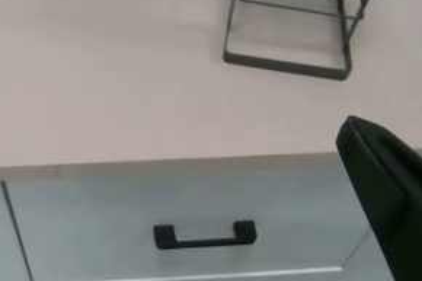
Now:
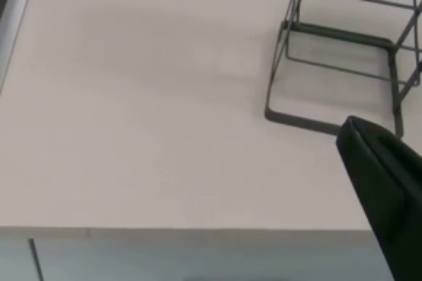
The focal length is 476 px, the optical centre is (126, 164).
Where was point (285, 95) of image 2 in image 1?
[242, 40]
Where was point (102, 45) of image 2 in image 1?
[64, 3]
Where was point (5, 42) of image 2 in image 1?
out of view
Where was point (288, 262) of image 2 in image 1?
[257, 200]
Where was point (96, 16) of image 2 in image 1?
out of view
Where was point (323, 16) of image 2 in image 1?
out of view
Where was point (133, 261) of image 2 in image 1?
[104, 202]
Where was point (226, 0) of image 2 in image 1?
out of view
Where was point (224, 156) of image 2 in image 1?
[186, 95]
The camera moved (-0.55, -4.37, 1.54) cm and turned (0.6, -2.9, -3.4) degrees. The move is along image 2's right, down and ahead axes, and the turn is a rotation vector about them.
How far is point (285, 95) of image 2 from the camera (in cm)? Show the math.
Match in image 1: (242, 40)
Lens distortion: small
Corrected for the turn = (242, 40) rotated by (-0.6, 2.9, 3.4) degrees = (275, 51)
Shift in y = 51 − 95 = -44 px
Pixels from centre = 51 − 164 = -113 px
Depth = (focal length × move down − pixels from centre × move ahead) / shift = (476 × (-4.37) − (-113) × 1.54) / (-44) = (-2080.12 − (-174.02)) / (-44) = -1906.1 / (-44) = 43.3 cm
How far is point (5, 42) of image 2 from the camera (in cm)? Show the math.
Match in image 1: out of view, so can't triangulate
Depth by eye ≈ 47.1 cm
